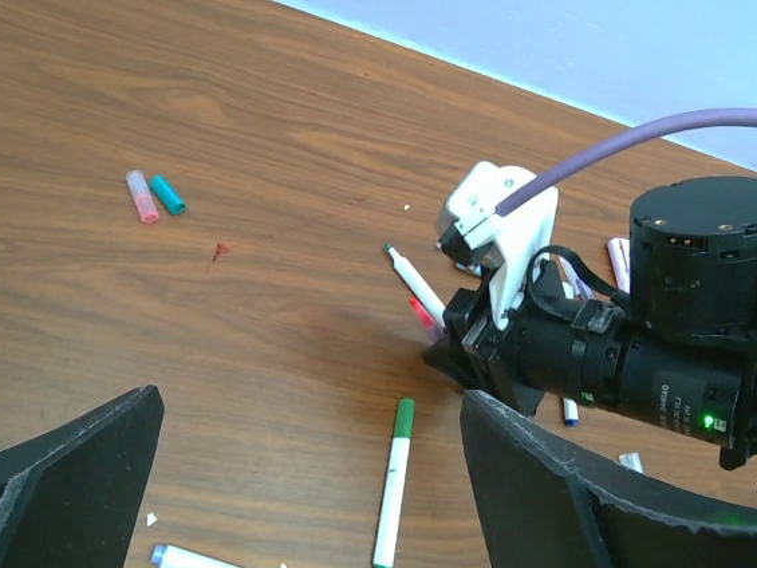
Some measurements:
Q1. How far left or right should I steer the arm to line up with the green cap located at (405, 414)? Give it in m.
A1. 0.059 metres to the right or so.

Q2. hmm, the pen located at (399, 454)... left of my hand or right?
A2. From what I can see, right.

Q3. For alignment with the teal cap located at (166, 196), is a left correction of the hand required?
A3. Yes

